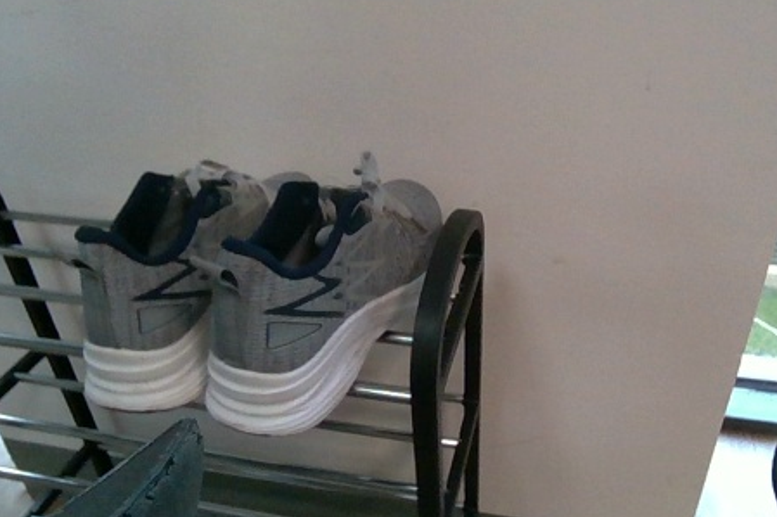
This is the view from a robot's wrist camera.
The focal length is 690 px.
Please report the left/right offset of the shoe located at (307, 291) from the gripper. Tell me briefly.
Just about 7.8 centimetres left.
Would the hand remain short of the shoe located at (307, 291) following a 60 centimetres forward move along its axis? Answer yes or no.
No.
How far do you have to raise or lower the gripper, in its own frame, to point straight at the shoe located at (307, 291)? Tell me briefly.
Go 12.1 centimetres down.
